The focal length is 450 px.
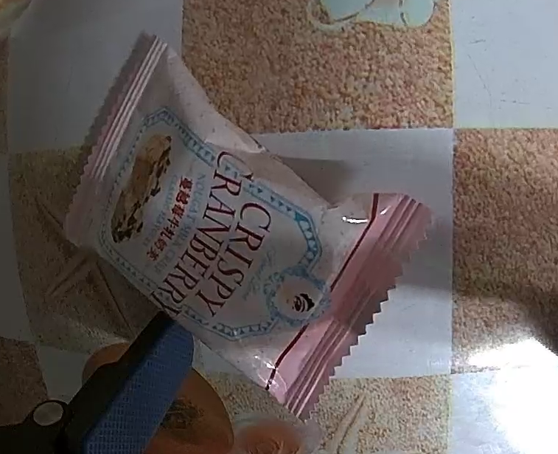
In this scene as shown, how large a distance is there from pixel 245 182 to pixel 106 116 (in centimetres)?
4.1

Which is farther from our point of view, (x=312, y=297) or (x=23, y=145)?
(x=23, y=145)

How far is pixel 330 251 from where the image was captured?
8.3 centimetres

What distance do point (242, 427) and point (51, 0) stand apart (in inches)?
4.72

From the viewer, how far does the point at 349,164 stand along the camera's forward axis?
0.297 feet

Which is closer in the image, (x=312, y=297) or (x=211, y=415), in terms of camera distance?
(x=312, y=297)

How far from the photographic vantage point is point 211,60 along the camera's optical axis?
0.093 m

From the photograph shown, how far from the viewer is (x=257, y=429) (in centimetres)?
10.8

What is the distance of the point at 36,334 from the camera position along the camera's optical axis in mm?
119

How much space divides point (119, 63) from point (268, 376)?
76mm

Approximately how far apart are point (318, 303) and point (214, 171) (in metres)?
0.032

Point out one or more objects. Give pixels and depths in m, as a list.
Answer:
- pink cranberry packet (229, 229): 0.086 m

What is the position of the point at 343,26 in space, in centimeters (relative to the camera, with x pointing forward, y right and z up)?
(8.6, 1.2, 4.0)

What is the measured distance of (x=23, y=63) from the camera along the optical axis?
105 mm

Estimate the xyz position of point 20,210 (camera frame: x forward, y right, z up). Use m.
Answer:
(0.112, -0.073, 0.003)

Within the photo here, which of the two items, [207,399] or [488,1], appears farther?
[207,399]

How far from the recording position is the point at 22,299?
11.8cm

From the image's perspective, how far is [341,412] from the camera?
0.102 m
